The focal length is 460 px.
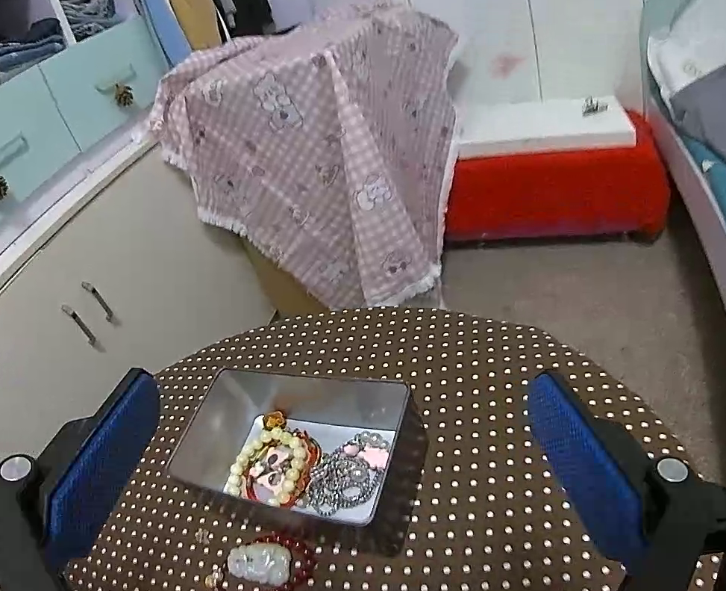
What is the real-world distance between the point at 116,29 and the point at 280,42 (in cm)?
44.5

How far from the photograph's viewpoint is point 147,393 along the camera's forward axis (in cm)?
10.5

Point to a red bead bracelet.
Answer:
(269,565)

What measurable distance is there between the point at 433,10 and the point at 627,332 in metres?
1.15

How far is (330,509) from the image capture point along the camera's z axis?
29.1 cm

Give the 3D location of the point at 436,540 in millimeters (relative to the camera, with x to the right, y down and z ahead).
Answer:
(47, 153, 256)

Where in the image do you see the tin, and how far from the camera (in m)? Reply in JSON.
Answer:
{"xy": [295, 450], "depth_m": 0.320}

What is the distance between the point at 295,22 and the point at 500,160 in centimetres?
82.4

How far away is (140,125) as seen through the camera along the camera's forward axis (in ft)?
3.28

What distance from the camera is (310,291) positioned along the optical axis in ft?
3.98

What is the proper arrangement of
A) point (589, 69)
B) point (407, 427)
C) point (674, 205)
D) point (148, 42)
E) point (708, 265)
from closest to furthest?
point (407, 427) → point (148, 42) → point (708, 265) → point (589, 69) → point (674, 205)

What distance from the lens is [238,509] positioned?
0.867ft

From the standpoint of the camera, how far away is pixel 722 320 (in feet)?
3.28

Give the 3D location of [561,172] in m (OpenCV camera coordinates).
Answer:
(0.577, -0.341, 1.212)

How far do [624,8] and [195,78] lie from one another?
4.306ft

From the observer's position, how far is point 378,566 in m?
0.25

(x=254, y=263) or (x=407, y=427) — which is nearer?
(x=407, y=427)

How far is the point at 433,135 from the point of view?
1.23m

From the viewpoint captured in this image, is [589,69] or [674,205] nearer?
[589,69]
